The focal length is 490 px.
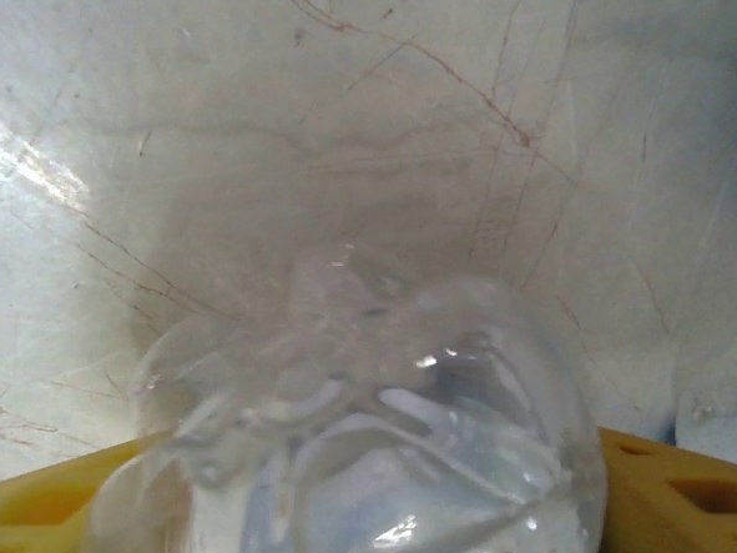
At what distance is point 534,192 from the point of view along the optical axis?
0.088 metres

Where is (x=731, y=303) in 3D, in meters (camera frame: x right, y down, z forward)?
(0.082, 0.006, 0.109)

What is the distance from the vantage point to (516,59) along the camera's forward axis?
7.6 centimetres

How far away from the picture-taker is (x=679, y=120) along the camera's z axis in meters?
0.085

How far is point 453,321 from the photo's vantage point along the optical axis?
0.301 ft

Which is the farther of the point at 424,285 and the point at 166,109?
the point at 424,285

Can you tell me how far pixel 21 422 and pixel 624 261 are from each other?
0.410 feet

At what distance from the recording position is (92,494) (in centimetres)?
6.8

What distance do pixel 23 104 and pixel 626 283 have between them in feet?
0.367

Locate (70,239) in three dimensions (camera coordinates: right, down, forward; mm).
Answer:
(-49, -6, 80)

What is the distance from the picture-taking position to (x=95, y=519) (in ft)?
0.204

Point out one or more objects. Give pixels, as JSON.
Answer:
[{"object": "clear bottle", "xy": [390, 457]}]

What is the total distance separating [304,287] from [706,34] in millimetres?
80

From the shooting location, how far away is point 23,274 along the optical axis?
0.082m

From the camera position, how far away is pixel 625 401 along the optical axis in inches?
4.74

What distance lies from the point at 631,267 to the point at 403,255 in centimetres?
4.9
